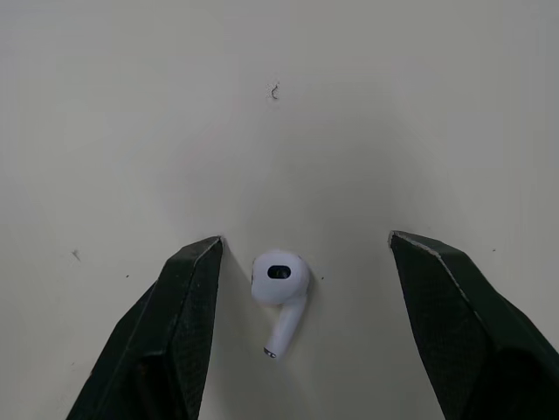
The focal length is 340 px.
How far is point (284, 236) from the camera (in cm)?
10.9
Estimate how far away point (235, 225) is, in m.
0.108
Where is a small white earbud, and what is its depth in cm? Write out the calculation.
Location: (279, 283)
Endpoints: (269, 355), (284, 251)
Apparent size = √((284 - 269)² + (355 - 251)²) = 105 px
Physical size ≈ 3.2 cm
Depth = focal length × physical size / apparent size = 340 × 3.2 / 105 = 10.4 cm
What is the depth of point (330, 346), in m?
0.108
